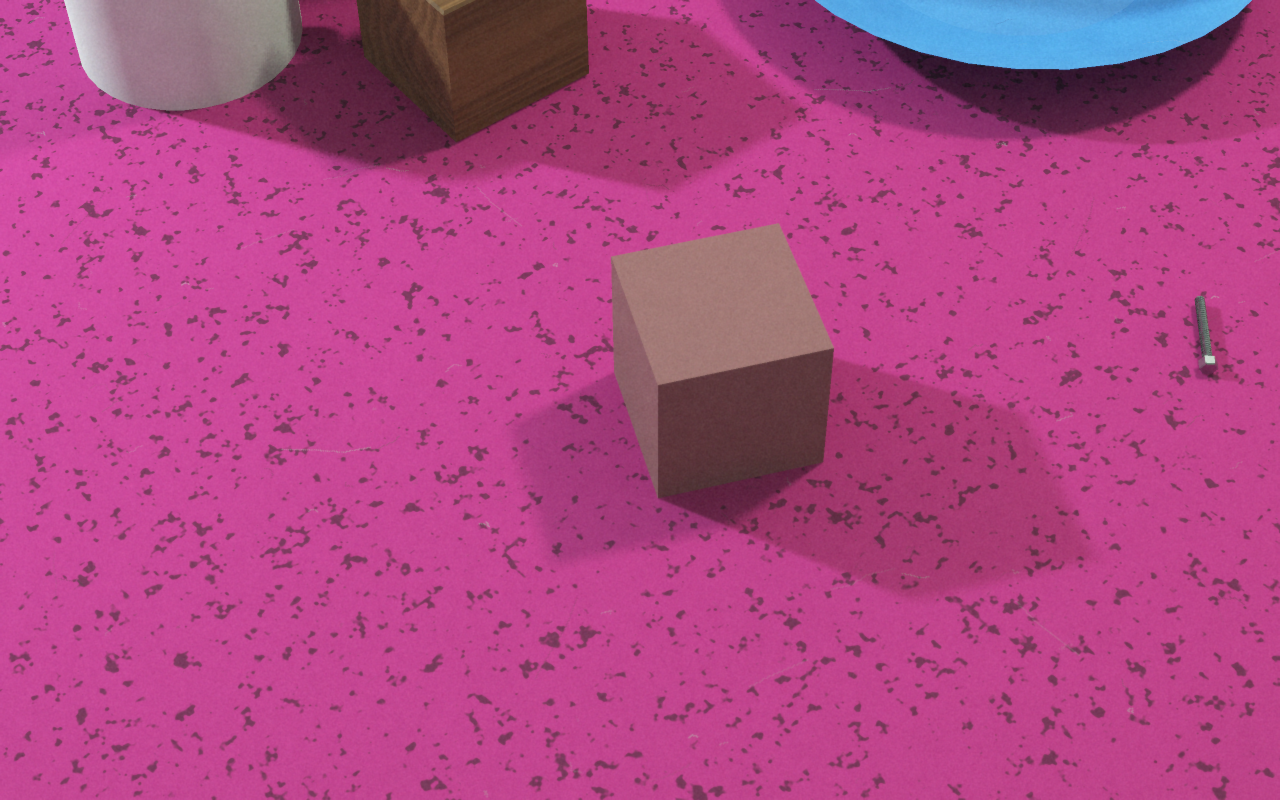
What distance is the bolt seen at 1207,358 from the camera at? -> ~59.3 centimeters
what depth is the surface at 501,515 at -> ~56.5 centimeters
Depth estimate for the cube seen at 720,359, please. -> ~53.8 centimeters
